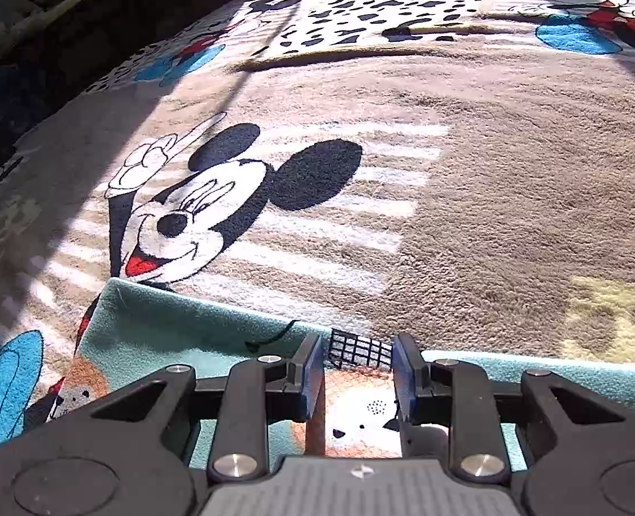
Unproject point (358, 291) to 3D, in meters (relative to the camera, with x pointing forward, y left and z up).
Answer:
(0.183, -0.018, -0.014)

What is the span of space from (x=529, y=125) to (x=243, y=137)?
0.696 ft

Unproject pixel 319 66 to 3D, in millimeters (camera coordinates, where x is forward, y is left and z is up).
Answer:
(381, 1, 186)

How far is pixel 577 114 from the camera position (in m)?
0.220

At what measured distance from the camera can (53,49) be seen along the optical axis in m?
0.969

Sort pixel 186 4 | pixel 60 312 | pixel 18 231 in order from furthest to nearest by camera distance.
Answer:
pixel 186 4, pixel 18 231, pixel 60 312

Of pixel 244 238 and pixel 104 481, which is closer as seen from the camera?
pixel 104 481

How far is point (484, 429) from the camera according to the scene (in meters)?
0.066

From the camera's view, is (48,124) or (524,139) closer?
(524,139)

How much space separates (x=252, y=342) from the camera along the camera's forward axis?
17.0 cm

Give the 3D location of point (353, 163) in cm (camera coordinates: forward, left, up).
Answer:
(24.6, -2.1, 5.6)

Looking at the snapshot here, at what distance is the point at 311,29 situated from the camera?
49.3 cm

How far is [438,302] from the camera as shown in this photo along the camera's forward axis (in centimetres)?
16.7

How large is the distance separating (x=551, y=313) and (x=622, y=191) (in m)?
0.087

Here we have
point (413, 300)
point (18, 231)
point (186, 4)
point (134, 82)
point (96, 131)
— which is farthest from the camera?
point (186, 4)

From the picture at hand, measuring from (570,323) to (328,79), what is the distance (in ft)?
0.956

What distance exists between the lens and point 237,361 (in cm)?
16.8

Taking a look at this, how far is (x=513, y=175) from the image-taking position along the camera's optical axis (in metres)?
0.201

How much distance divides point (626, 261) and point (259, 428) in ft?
0.547

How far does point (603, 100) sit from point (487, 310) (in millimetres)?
191

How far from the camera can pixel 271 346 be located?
0.166m

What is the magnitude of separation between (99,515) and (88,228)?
0.311m
